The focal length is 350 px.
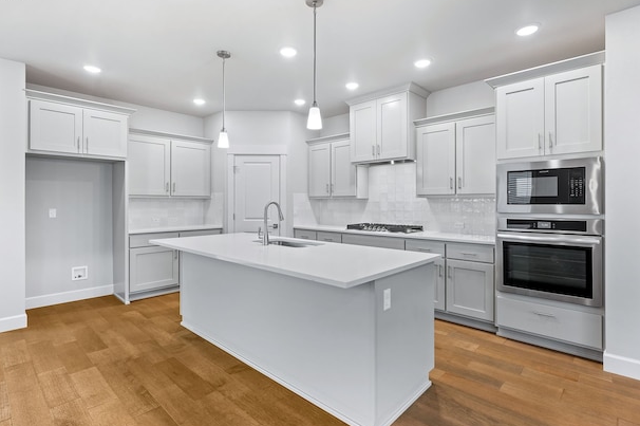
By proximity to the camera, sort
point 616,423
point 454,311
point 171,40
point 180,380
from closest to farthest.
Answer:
1. point 616,423
2. point 180,380
3. point 171,40
4. point 454,311

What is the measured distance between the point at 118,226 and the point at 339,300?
12.2ft

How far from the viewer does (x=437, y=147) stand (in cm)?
401

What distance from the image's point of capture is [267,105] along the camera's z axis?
5.02 meters

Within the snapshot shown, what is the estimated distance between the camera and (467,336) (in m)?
3.34

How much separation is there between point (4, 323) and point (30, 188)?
1.60 m

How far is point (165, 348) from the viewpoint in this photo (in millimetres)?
3086

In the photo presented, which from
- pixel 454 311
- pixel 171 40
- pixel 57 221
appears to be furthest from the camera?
pixel 57 221

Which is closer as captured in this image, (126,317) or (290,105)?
(126,317)

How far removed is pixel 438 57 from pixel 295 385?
10.4ft

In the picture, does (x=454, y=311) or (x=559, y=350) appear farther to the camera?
(x=454, y=311)

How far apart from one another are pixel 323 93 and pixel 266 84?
0.76 meters

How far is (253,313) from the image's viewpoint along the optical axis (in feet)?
8.93

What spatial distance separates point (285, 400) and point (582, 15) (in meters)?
3.49

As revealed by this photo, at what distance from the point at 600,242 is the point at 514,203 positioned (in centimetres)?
69

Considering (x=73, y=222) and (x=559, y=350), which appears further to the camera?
(x=73, y=222)

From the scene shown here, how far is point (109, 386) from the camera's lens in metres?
2.44

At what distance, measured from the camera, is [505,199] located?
322cm

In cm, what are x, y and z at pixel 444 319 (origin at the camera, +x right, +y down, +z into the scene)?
(135, 116, 380)

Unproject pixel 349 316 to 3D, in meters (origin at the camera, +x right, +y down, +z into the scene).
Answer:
(0.17, 0.60, 2.03)

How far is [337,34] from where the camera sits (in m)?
2.92

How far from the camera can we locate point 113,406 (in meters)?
2.21

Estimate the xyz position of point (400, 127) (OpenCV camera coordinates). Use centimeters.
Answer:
(97, -103, 418)
